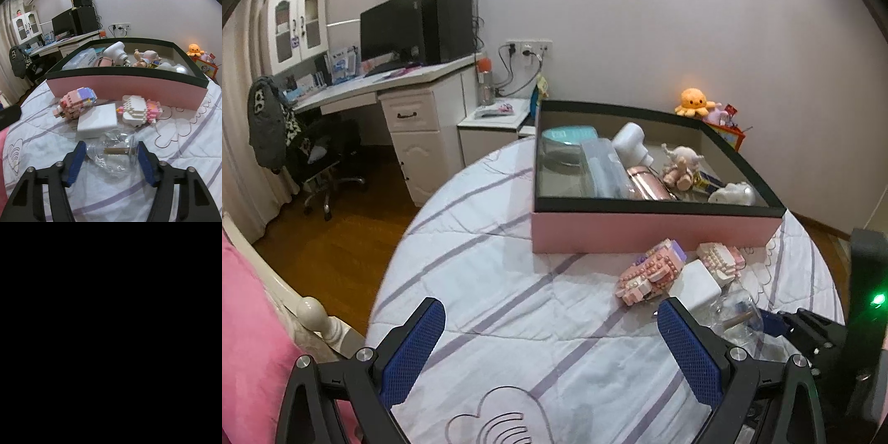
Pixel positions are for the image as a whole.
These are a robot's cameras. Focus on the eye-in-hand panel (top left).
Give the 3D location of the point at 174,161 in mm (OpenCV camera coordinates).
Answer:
(73, 56, 95)

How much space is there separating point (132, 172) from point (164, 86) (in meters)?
0.114

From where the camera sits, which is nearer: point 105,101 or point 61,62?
point 105,101

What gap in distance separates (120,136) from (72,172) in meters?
0.065

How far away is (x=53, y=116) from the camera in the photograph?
0.543 feet

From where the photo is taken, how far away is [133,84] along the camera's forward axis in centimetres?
13.9

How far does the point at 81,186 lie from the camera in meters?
0.089

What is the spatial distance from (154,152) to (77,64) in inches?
6.62

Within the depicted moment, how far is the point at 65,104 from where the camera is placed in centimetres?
12.3

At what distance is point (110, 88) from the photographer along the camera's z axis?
0.155 meters

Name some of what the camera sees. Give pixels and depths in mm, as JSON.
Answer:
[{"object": "cork", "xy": [112, 153], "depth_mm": 105}, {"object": "white adapter block", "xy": [97, 119], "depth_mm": 125}]

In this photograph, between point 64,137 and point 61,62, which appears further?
point 61,62

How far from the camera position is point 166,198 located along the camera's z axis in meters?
0.038

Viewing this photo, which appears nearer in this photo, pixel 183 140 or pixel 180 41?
pixel 183 140

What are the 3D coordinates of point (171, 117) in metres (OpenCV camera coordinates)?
(0.087, 0.008, 0.135)

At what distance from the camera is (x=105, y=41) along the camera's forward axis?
11.63 inches

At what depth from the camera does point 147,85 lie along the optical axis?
13.4 cm

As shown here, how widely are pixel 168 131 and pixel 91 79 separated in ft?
0.432
